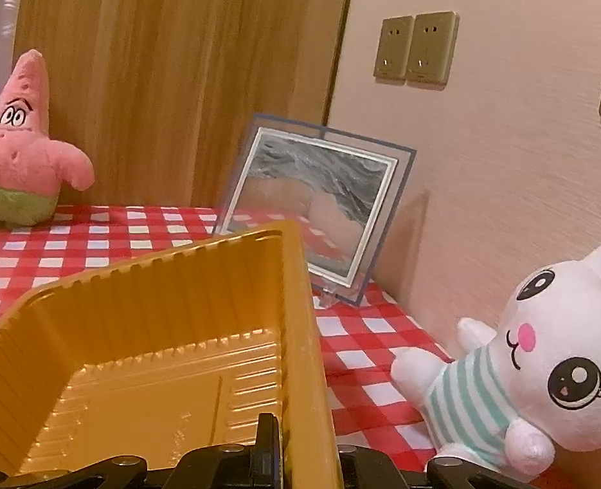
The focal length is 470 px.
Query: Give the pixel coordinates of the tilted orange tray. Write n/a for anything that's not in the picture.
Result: (130, 356)
